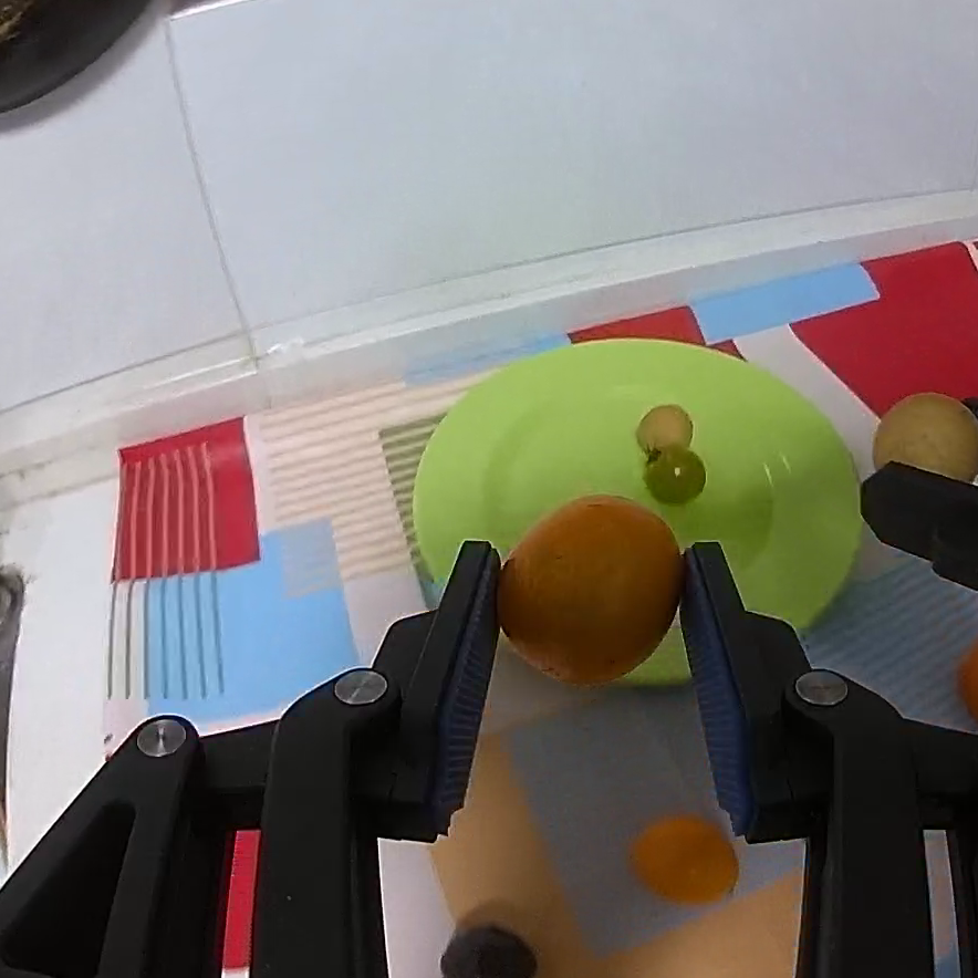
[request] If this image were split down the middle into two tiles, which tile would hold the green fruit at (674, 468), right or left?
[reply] right
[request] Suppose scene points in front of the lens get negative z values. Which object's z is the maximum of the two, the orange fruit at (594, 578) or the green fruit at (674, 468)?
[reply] the orange fruit
